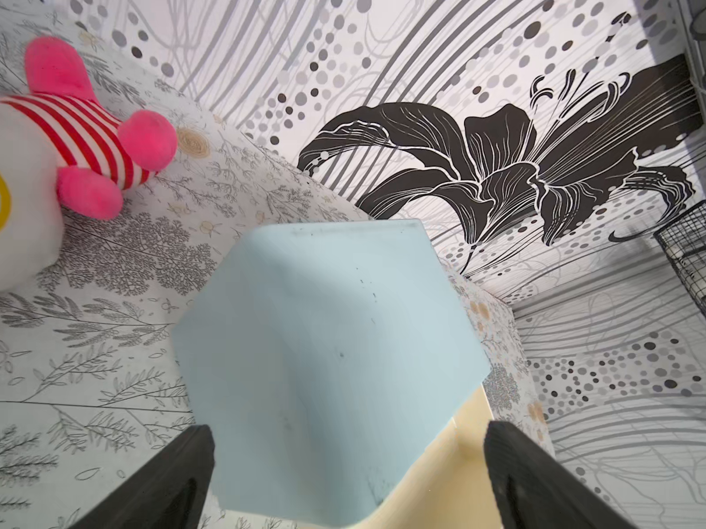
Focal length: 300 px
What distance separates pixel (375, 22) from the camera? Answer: I'd say 32.7 cm.
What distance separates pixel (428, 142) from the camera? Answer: I'd say 44.0 cm.
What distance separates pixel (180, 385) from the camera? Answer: I'd say 23.7 cm.
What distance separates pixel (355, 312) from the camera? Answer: I'd say 16.3 cm.
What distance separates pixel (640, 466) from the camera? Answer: I'd say 56.1 cm.
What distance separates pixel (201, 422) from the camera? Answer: I'd say 22.1 cm.
